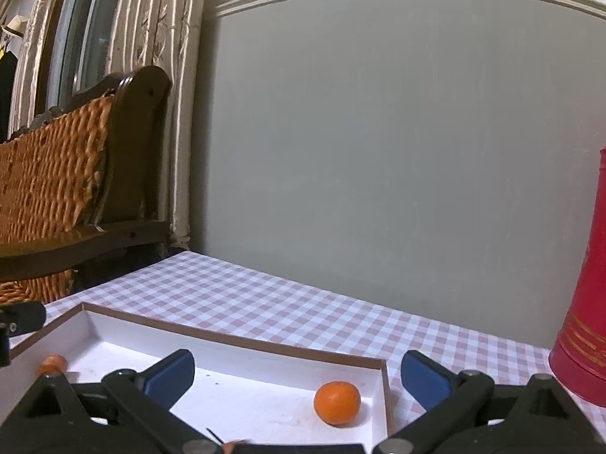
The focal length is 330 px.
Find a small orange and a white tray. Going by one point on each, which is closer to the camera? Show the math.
Small orange: at (338, 401), depth ≈ 25.0 cm
White tray: at (253, 389), depth ≈ 29.4 cm
Depths: 25.0 < 29.4
Closer: small orange
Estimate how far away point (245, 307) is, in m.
0.457
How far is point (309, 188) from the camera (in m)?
0.562
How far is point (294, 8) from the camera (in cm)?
47.6
